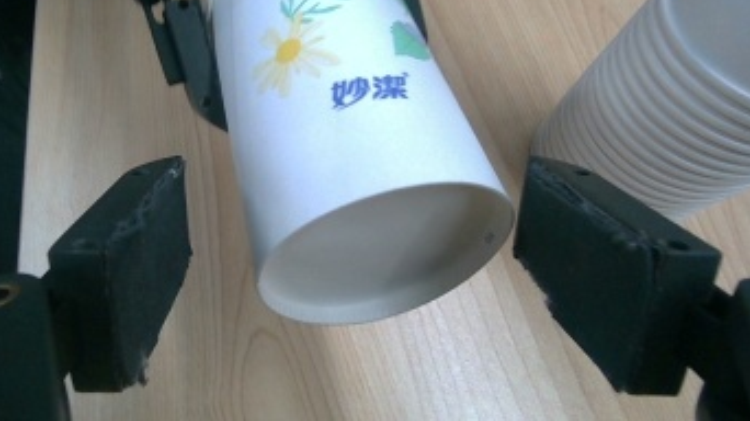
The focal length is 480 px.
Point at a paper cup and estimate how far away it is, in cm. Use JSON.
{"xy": [380, 213], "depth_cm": 8.7}
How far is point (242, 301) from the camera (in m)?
0.20
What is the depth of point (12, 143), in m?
0.29
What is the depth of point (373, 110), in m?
0.09
